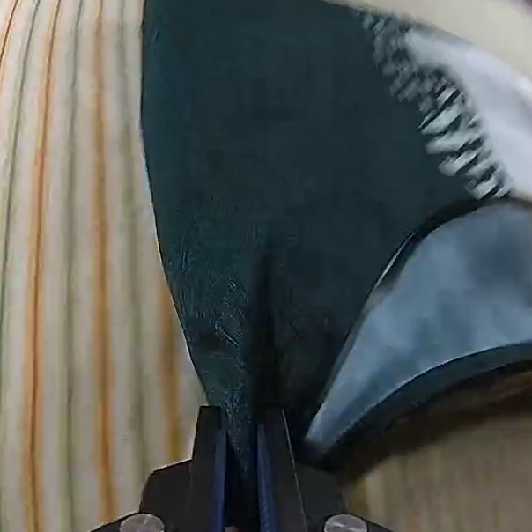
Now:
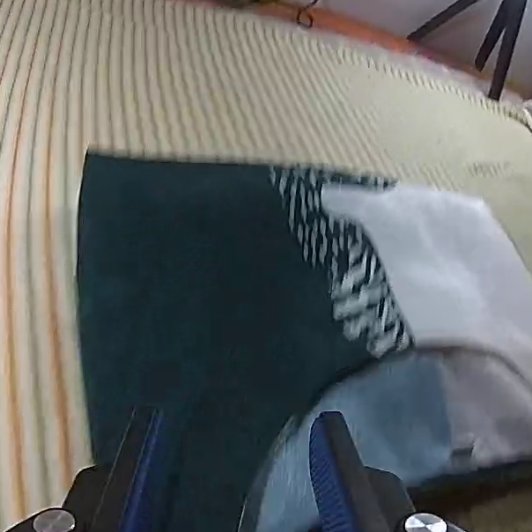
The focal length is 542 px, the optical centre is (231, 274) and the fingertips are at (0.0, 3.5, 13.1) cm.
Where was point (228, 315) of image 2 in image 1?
[314, 139]
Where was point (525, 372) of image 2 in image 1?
out of view
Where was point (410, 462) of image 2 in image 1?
[504, 323]
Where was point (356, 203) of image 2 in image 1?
[443, 53]
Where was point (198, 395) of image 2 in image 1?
[279, 219]
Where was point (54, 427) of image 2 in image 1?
[89, 245]
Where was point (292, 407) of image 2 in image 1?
[390, 239]
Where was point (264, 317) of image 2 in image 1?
[354, 146]
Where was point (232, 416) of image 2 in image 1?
[324, 239]
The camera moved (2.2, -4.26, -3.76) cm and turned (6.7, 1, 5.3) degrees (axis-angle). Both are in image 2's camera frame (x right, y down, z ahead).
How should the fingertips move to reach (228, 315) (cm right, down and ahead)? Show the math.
Same point in image 1: (314, 139)
Lens distortion: small
With the camera's turn undone = (314, 139) rotated by (-6.7, -1, -5.3) degrees = (293, 198)
Disparity in y = 198 − 315 = -117 px
Pixels from centre = 198 − 274 = -76 px
Depth = (focal length × move down − pixels from centre × move ahead) ÷ disparity = (542 × (-4.26) − (-76) × (-3.76)) ÷ (-117) = (-2308.92 − 285.76) ÷ (-117) = -2594.68 ÷ (-117) = 22.2 cm
Right of the camera = (x − centre x) × depth ÷ focal length = (228 − 231) × 22.2 ÷ 542 = -0.1 cm
Down from the camera = (y − centre y) × depth ÷ focal length = (315 − 274) × 22.2 ÷ 542 = 1.7 cm
From the fingertips = (right, down, depth) − fingertips = (-0.1, 1.7, 22.2) − (0.0, 3.5, 13.1) = (-0.1, -1.8, 9.1) cm
Between the fingers? no
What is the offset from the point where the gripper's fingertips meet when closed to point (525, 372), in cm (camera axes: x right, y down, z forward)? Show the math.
Same point in image 1: out of view, so can't triangulate
Depth by eye ≈ 26.9 cm
Right of the camera ≈ 16.5 cm
Down from the camera ≈ 5.5 cm
From the fingertips = (right, down, depth) − fingertips = (16.5, 5.5, 26.9) − (0.0, 3.5, 13.1) = (16.5, 2.0, 13.8) cm
Between the fingers? no
